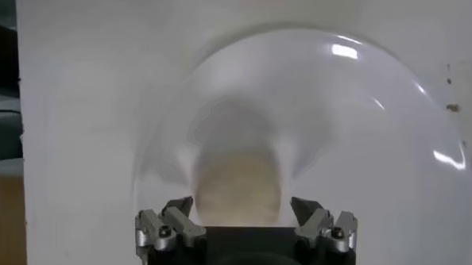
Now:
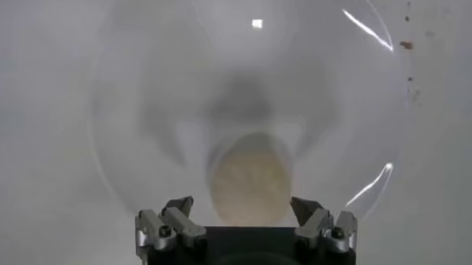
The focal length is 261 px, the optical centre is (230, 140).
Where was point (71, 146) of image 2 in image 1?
[118, 254]
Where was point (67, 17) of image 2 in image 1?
[106, 120]
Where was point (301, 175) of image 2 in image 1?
[365, 262]
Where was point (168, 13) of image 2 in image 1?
[209, 108]
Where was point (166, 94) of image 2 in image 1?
[213, 190]
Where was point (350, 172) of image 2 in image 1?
[420, 255]
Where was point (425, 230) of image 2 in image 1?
out of view
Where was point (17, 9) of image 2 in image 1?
[58, 117]
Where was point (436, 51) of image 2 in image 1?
out of view
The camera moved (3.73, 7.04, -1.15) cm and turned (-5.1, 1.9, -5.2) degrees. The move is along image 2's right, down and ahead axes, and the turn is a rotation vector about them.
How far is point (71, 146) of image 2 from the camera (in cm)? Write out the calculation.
Same point in image 1: (118, 254)
Lens distortion: small
Without the rotation = (118, 254) rotated by (5.1, -1.9, 5.2) degrees = (103, 218)
Disparity in y = 218 - 146 = 72 px
Pixels from centre = 218 - 140 = 78 px
Depth = (focal length · move down - pixels from centre · move ahead) / disparity = (261 · 7.04 - 78 · (-1.15)) / 72 = (1837.44 - (-89.7)) / 72 = 1927.14 / 72 = 26.8 cm
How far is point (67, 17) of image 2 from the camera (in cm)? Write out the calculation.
Same point in image 1: (106, 120)
Lens distortion: small
Without the rotation = (106, 120) rotated by (5.1, -1.9, 5.2) degrees = (97, 84)
Disparity in y = 84 - 17 = 67 px
Pixels from centre = 84 - 140 = -56 px
Depth = (focal length · move down - pixels from centre · move ahead) / disparity = (261 · 7.04 - (-56) · (-1.15)) / 67 = (1837.44 - 64.4) / 67 = 1773.04 / 67 = 26.5 cm
